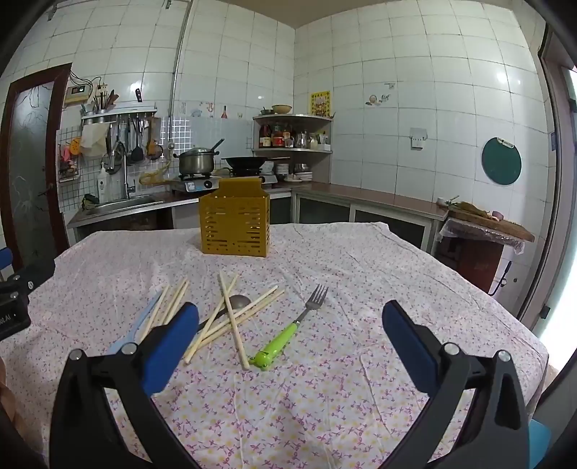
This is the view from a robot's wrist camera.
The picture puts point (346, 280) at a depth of 386 millimeters.
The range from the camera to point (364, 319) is 290 millimeters.
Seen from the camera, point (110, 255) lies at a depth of 421 millimeters.
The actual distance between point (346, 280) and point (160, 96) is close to 1790 millimeters.
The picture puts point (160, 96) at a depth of 1233 millimeters.
